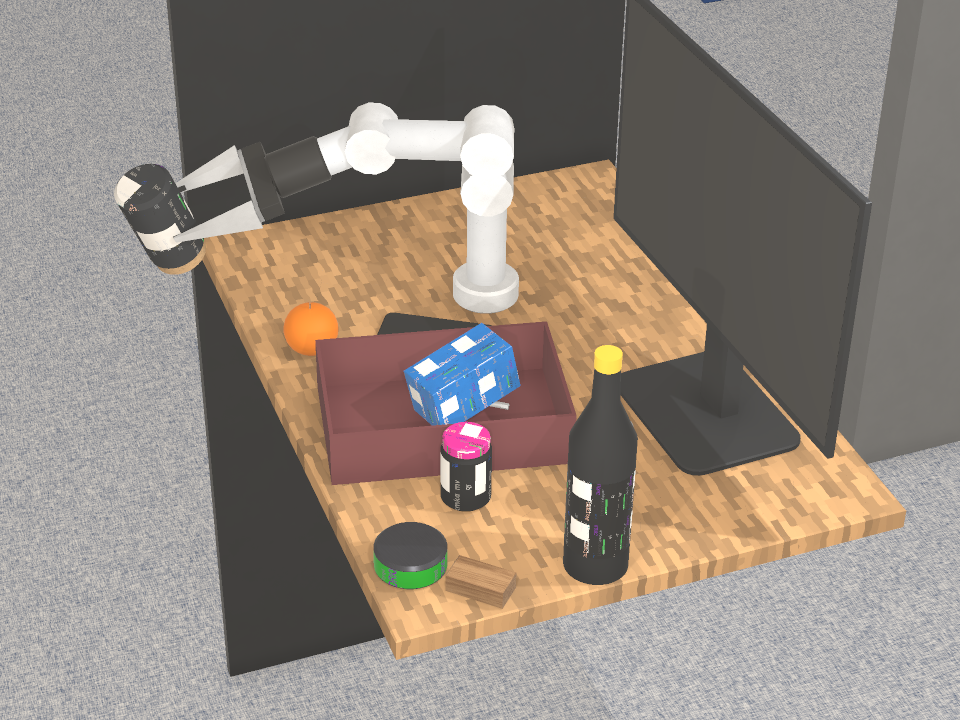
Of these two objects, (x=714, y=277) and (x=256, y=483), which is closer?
(x=714, y=277)

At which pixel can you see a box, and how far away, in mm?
(462, 377), 2421 mm

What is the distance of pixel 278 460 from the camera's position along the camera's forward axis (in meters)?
3.123

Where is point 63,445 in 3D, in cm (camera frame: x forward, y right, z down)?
(385.6, -81.7, 16.8)

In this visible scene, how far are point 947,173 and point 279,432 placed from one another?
50.44 inches

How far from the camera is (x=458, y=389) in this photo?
2427 mm

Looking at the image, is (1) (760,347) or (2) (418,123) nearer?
(1) (760,347)

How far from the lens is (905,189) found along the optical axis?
345.6 centimetres

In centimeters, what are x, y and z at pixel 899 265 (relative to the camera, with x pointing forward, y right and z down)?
(355.7, 75.9, -17.1)

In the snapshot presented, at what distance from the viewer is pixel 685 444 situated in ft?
8.021

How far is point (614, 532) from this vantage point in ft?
7.247

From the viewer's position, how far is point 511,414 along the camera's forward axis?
8.206 feet

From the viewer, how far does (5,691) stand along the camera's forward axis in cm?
332.3

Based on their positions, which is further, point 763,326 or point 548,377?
point 548,377

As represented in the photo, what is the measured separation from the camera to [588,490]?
7.128ft

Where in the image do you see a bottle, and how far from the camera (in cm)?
(600, 479), 215.9 cm

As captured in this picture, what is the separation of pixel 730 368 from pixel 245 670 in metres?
1.271

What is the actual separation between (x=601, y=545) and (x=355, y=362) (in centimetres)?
47.8

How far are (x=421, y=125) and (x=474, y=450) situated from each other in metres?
0.518
